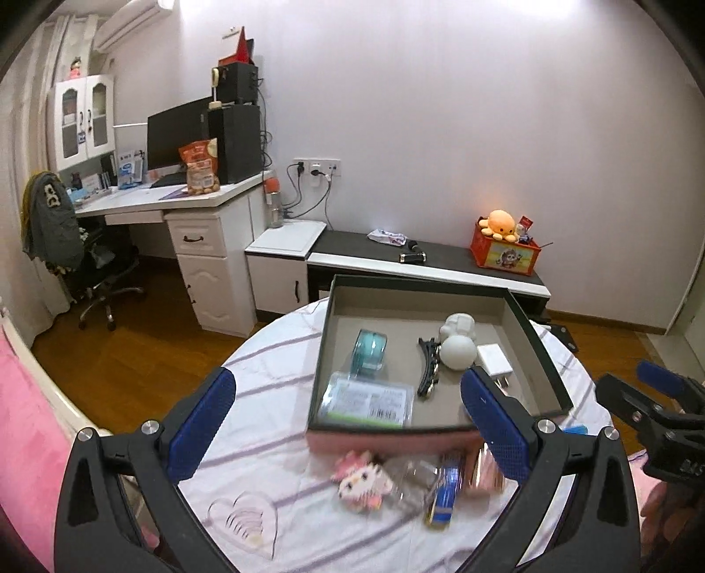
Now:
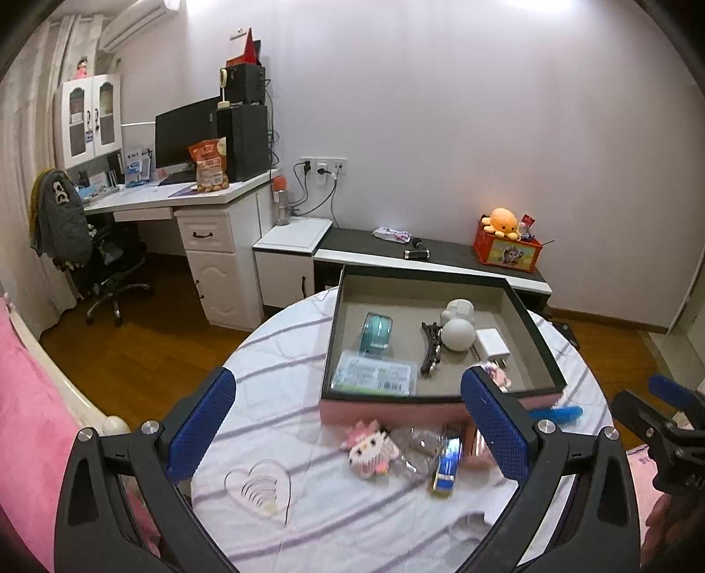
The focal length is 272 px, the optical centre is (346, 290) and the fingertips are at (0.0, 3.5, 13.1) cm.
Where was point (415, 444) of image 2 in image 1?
[410, 475]
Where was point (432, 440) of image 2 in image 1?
[429, 472]
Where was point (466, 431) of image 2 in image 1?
[466, 459]
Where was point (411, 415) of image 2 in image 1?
[406, 444]
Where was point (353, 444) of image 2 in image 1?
[344, 476]
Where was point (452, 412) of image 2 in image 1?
[451, 440]
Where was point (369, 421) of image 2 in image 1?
[361, 451]
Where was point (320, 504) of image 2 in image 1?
[309, 537]
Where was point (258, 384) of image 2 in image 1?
[243, 407]
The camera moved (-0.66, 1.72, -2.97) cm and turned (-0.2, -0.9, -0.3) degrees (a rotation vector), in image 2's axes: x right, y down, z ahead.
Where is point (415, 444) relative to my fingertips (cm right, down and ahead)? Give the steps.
Same point in image 1: (410, 475)
Lens distortion: too large to triangulate
Estimated depth ≈ 23.2 cm
Right of the camera ≈ 6.8 cm
Down from the camera ≈ 15.2 cm
Offset = (right, down, depth) - fingertips = (6.8, 15.2, 23.2) - (0.0, 3.5, 13.1) = (6.8, 11.7, 10.1) cm
If I closed now, would that point be between the fingertips? no
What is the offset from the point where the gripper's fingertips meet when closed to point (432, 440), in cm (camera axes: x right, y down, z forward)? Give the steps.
Same point in image 1: (429, 472)
Lens distortion: too large to triangulate
Estimated depth ≈ 23.3 cm
Right of the camera ≈ 8.6 cm
Down from the camera ≈ 15.0 cm
Offset = (right, down, depth) - fingertips = (8.6, 15.0, 23.3) - (0.0, 3.5, 13.1) = (8.6, 11.5, 10.2) cm
If I closed now, would that point be between the fingertips? no
